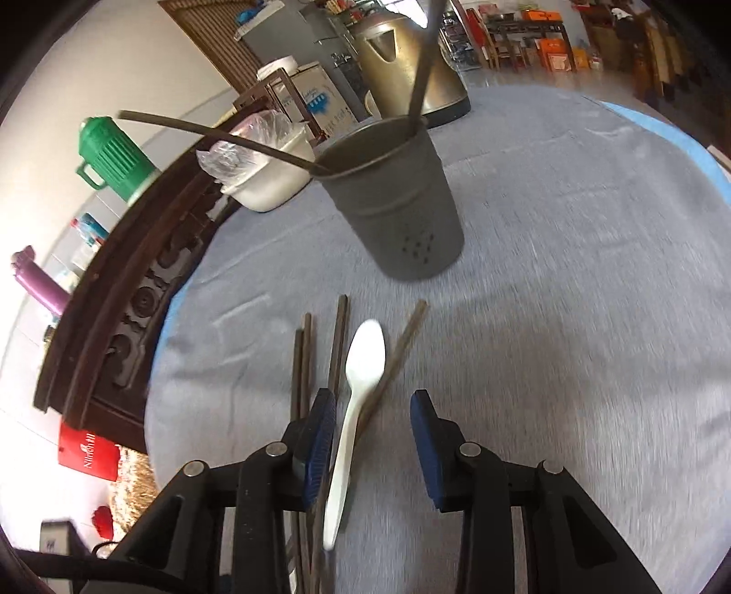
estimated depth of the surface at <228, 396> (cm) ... 22.9
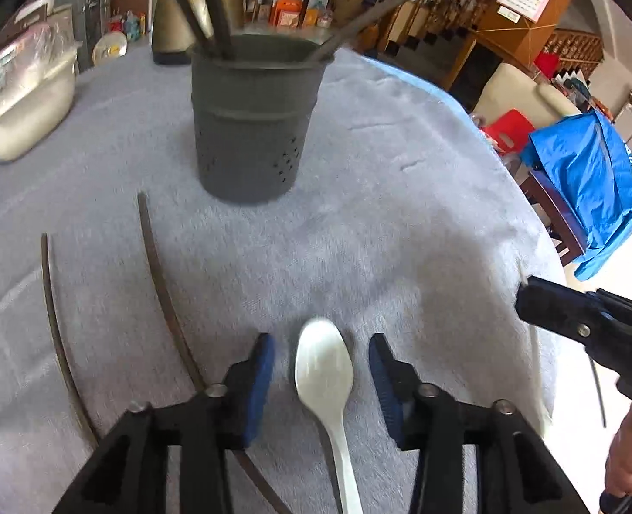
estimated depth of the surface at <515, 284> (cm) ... 20.5
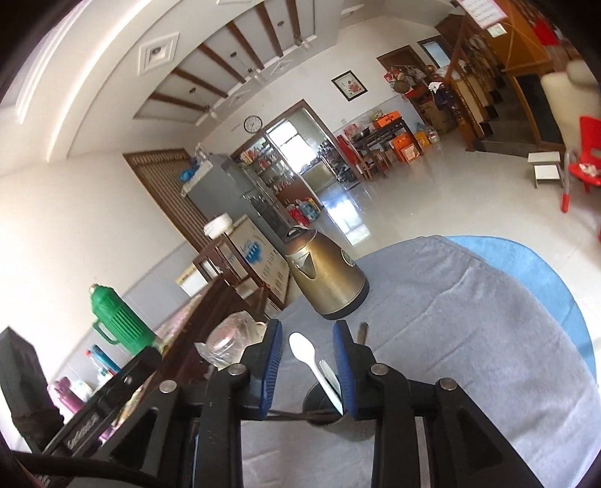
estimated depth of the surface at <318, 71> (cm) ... 312.3
